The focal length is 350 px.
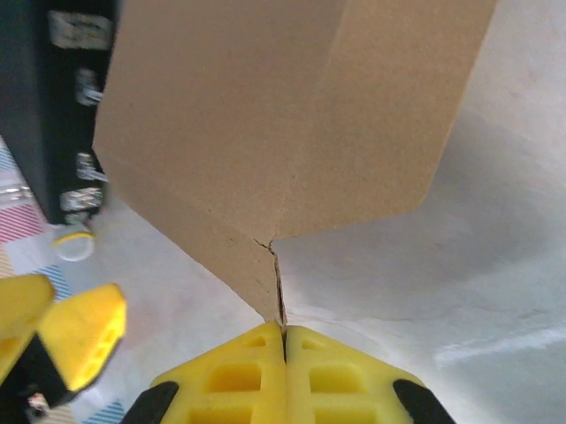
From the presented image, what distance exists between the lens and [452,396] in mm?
170

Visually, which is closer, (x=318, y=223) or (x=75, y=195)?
(x=318, y=223)

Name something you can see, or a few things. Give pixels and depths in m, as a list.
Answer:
- paper box (266, 132): 0.108 m

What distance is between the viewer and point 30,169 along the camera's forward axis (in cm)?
39.4

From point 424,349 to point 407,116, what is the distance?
0.406ft

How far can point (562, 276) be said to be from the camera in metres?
0.12

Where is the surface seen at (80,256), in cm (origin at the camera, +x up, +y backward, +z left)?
(-6.4, -50.6, 29.2)

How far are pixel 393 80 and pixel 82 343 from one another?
0.727 feet

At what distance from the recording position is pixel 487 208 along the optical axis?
5.38 inches

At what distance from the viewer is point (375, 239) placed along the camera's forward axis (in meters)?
0.18

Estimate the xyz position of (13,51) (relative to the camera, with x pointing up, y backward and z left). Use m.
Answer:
(0.146, -0.311, 0.239)

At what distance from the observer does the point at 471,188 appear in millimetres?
139

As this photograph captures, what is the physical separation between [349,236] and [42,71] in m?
0.29

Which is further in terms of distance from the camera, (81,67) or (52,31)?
(81,67)

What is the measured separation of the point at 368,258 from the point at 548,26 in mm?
118

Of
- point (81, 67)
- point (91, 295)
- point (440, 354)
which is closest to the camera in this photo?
point (440, 354)

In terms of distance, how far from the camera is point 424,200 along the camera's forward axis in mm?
154

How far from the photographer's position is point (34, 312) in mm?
155
